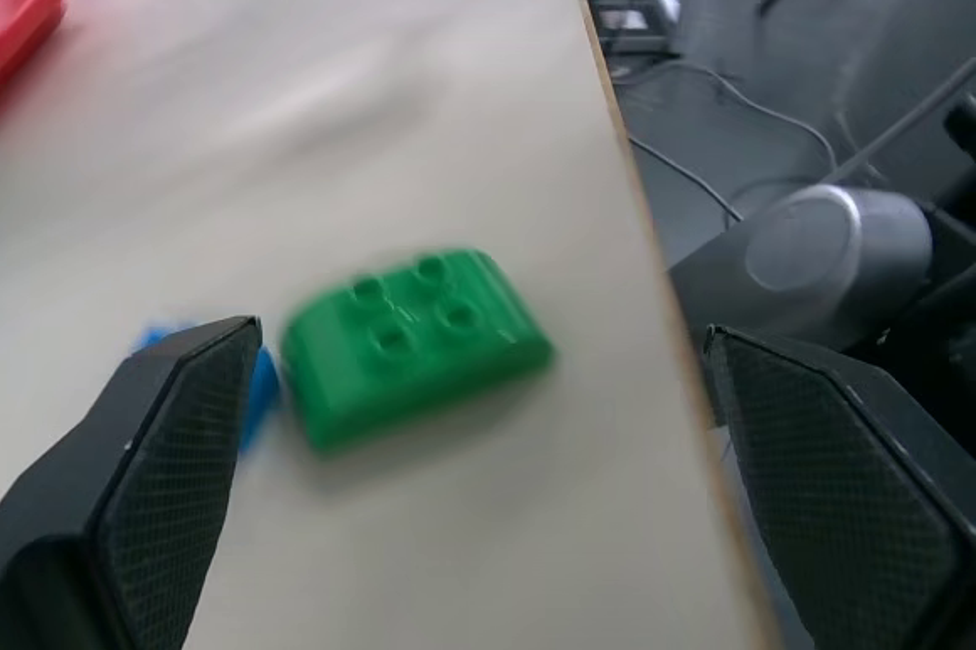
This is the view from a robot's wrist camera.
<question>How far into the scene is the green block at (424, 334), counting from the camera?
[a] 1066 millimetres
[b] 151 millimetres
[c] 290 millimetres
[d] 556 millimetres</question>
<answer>b</answer>
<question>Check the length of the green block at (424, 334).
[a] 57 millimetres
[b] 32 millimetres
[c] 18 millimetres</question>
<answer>a</answer>
